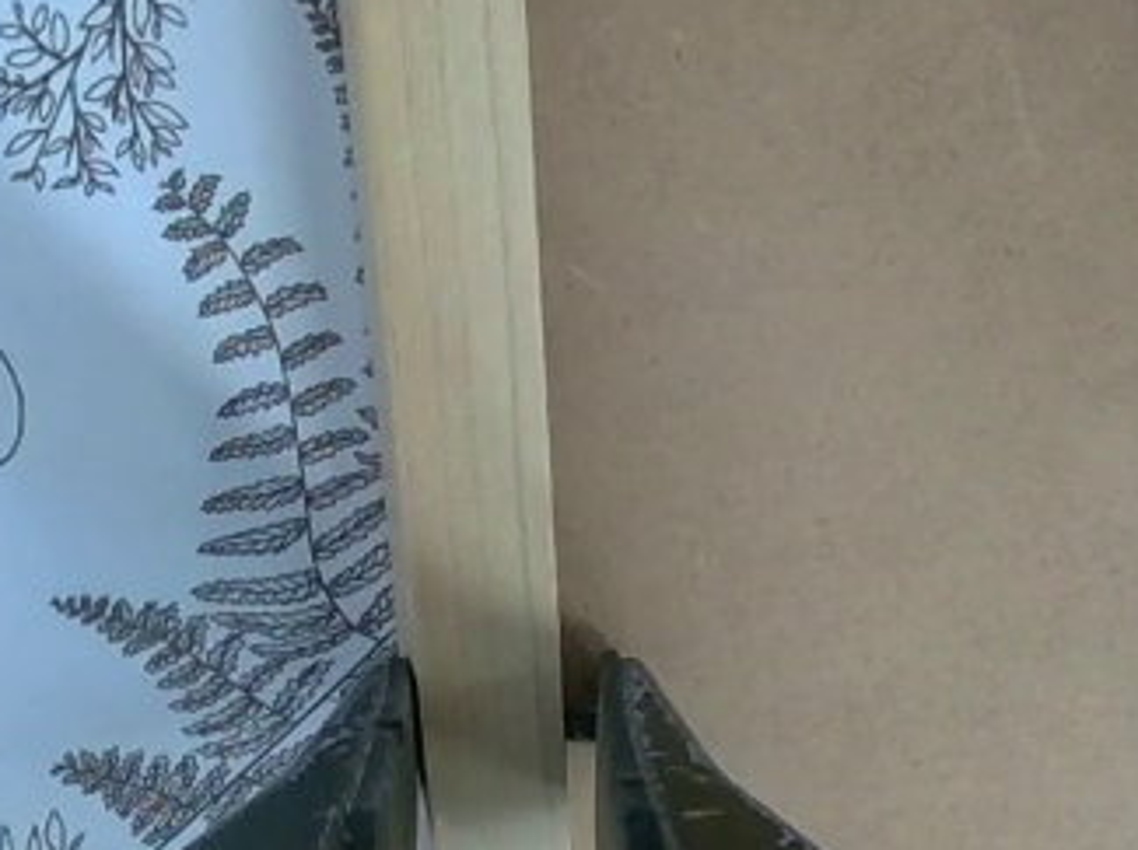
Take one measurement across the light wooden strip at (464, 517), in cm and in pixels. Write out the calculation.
True span ≈ 1.6 cm
Edges: (397, 521), (551, 512)
Span in the image = √((551 − 397)² + (521 − 512)²) = 154 px
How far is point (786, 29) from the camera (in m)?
0.14
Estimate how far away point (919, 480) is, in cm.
16.0
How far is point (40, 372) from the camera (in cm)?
13.6
